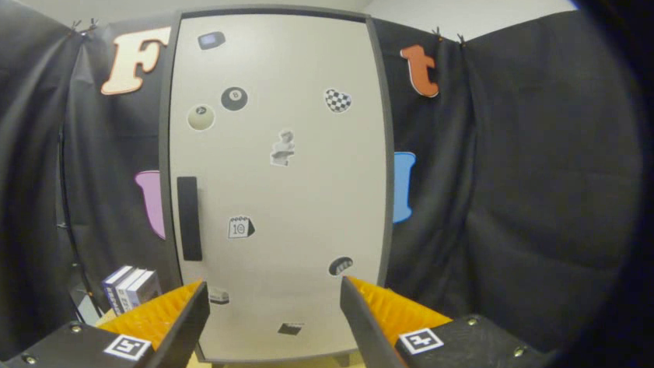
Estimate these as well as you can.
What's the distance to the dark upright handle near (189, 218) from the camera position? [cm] Approx. 33.5 cm.
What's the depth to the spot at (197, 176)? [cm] Approx. 34.8 cm.
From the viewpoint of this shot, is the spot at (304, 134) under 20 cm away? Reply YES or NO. NO.
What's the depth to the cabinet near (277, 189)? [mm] Approx. 384 mm.
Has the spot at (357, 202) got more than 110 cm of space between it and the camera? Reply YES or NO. NO.
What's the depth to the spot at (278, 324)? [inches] Approx. 16.4 in.
